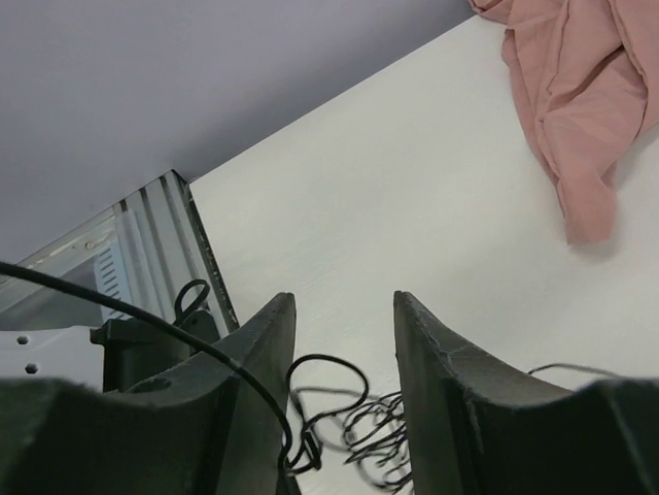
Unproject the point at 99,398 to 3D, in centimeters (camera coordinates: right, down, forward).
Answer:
(-2.0, 1.3, 3.9)

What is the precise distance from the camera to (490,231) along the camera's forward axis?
40.1 cm

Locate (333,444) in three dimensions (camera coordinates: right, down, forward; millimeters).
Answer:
(3, 160, 360)

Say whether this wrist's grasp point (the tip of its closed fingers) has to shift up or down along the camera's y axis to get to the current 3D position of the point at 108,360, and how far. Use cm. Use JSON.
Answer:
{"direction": "down", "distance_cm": 5.2}

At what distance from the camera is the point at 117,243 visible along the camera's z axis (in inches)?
21.28

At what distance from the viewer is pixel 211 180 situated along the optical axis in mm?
543

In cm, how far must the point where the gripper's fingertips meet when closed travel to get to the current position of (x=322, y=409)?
25.6

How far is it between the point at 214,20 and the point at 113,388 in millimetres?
376

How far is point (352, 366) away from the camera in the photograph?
383mm

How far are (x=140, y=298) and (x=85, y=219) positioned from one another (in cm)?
16.5

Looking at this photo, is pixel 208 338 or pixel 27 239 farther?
pixel 27 239

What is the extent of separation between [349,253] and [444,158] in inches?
5.47

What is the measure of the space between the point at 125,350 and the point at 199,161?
355 mm

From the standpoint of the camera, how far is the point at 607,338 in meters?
0.330

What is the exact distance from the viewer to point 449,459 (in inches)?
2.56

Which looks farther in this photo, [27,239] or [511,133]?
[27,239]

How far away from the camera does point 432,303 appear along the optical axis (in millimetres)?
387

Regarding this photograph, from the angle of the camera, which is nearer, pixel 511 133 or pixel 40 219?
pixel 511 133

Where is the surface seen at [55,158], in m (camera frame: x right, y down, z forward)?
(-0.305, -0.099, 0.505)

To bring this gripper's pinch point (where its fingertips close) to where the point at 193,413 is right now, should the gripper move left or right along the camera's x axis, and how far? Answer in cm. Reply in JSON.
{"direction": "left", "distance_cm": 2.0}

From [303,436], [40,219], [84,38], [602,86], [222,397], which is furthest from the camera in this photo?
[40,219]

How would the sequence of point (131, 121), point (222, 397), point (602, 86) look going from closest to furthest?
1. point (222, 397)
2. point (602, 86)
3. point (131, 121)

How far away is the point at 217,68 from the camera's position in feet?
1.666

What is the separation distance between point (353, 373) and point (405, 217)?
0.158 m

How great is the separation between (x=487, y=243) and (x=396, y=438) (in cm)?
18.5

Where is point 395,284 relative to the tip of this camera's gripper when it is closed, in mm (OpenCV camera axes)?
(57, 16, 257)

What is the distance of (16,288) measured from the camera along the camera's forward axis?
56.1 centimetres
